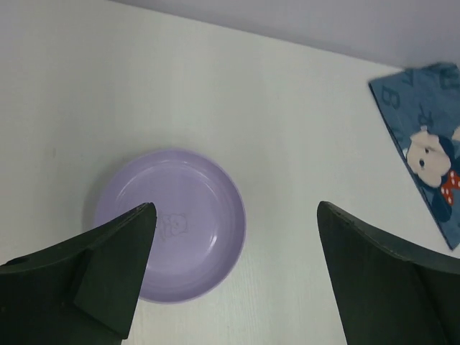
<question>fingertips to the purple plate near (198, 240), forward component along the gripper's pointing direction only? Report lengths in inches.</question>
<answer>3.9 in.</answer>
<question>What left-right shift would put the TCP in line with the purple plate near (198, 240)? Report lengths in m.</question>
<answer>Left: 0.051 m.</answer>
